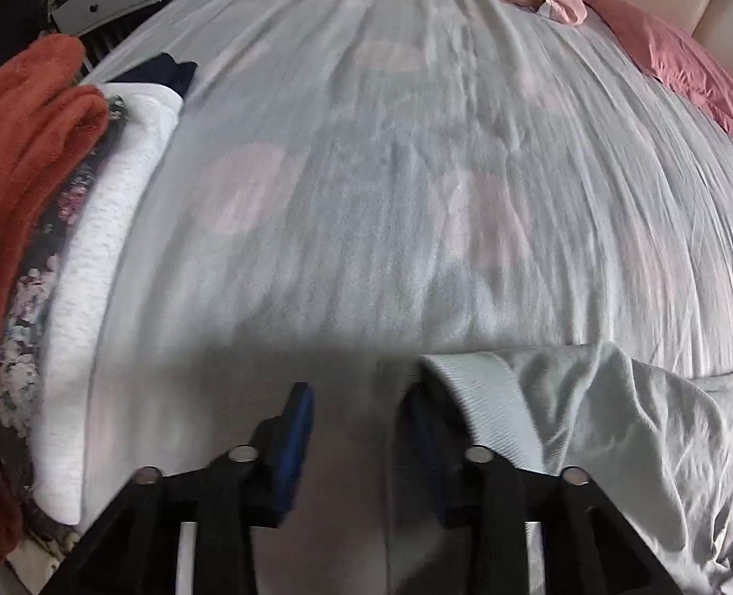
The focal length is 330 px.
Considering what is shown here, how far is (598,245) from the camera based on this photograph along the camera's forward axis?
181 millimetres

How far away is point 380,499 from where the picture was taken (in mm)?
128

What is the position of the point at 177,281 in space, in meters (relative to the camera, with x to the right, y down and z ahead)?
(-0.105, -0.010, 0.163)

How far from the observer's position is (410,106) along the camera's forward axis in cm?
21.6

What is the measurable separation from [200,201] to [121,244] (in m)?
0.060

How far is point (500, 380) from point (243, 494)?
99 mm

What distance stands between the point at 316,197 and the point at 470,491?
0.165 m

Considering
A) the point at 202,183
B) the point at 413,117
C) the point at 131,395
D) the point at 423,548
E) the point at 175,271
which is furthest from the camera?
the point at 413,117

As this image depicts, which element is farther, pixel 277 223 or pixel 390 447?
pixel 277 223

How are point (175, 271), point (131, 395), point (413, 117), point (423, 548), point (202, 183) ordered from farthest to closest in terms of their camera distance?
point (413, 117)
point (202, 183)
point (175, 271)
point (131, 395)
point (423, 548)

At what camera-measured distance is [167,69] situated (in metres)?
0.189

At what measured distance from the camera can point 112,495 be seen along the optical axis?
0.116 m

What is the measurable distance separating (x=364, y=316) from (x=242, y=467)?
10.0 centimetres

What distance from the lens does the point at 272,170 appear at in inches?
7.52

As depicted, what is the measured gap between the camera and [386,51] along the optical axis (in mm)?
245

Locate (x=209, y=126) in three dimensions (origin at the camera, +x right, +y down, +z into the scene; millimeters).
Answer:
(-118, -132, 208)

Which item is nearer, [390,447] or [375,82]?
[390,447]

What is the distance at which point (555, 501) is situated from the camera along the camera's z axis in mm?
62

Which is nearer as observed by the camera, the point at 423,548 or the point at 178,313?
the point at 423,548

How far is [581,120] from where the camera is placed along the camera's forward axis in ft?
0.749

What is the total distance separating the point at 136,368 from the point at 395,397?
0.137 metres

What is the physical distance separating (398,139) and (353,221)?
0.242 ft

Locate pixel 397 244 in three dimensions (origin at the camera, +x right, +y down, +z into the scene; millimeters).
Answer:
(16, -28, 175)
